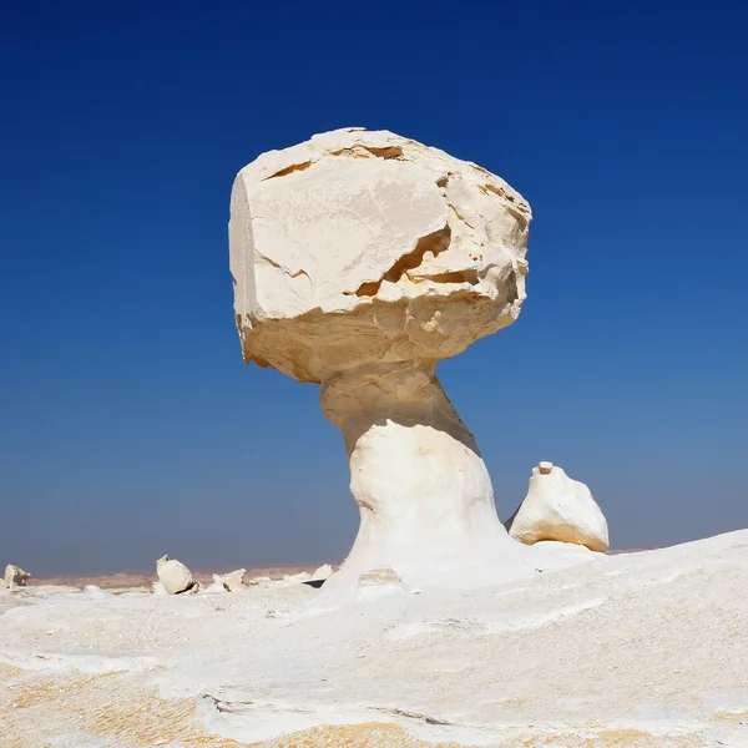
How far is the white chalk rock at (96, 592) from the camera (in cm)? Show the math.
Opposite edges: (83, 590), (111, 596)
Actual span ≈ 34.9 cm
Span in pixels = sqrt((111 - 83)^2 + (596 - 590)^2) = 29 px
Focal length ≈ 890 px
Distance = focal length * actual span / span in pixels = 890 * 34.9 / 29 = 1071.1 cm
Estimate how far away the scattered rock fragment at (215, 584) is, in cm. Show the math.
Opposite edges: (204, 588), (231, 588)
Actual span ≈ 36.6 cm
Span in pixels = 231 - 204 = 27 px
Distance = focal length * actual span / span in pixels = 890 * 36.6 / 27 = 1206.4 cm
